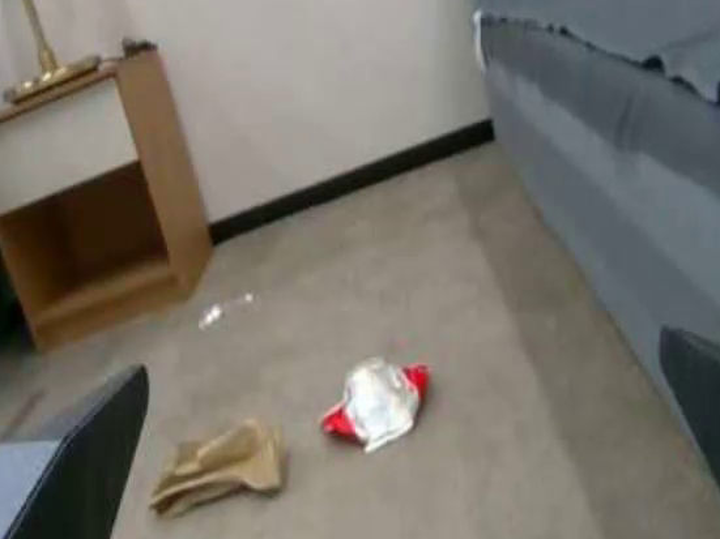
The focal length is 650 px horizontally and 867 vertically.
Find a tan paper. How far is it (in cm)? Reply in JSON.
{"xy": [221, 466], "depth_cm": 84.5}
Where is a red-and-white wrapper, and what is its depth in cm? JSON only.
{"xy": [375, 406], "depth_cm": 85.4}
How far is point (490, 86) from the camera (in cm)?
135.5
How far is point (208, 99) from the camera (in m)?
1.74
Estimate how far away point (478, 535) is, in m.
0.67
